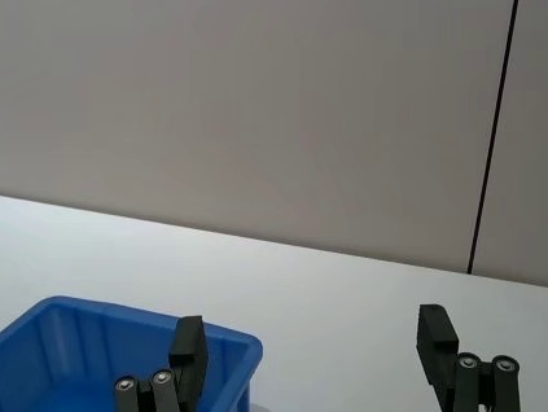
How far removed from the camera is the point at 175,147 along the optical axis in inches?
25.02

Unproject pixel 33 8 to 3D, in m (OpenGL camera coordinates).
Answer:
(-0.293, 0.241, -0.626)

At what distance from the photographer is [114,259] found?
591 millimetres

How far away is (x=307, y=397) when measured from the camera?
1.330 ft

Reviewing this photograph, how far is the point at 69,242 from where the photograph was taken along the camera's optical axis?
2.049ft

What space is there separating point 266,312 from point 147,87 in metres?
0.308

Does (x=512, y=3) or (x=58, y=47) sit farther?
(x=58, y=47)

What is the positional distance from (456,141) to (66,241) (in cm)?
46.5

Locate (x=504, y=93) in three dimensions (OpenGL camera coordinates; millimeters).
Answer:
(223, 109, -480)

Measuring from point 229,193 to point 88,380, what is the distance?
28.5 centimetres

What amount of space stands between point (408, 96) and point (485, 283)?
0.217 metres

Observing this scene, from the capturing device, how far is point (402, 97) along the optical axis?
1.696ft

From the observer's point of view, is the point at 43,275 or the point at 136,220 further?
the point at 136,220

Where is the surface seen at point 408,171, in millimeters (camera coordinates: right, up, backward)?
(146, 37, -544)

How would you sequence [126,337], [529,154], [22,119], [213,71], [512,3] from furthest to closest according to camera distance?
[22,119], [213,71], [529,154], [512,3], [126,337]

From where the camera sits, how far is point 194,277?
1.829 feet

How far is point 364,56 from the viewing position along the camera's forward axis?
1.687ft

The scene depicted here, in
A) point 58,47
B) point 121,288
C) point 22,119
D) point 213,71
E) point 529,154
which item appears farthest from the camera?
point 22,119

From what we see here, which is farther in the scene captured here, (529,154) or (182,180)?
(182,180)

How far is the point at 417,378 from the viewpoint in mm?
420

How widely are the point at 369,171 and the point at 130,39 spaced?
0.319 m

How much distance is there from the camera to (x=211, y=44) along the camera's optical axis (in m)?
0.568

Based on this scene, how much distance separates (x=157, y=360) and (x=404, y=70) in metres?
0.354
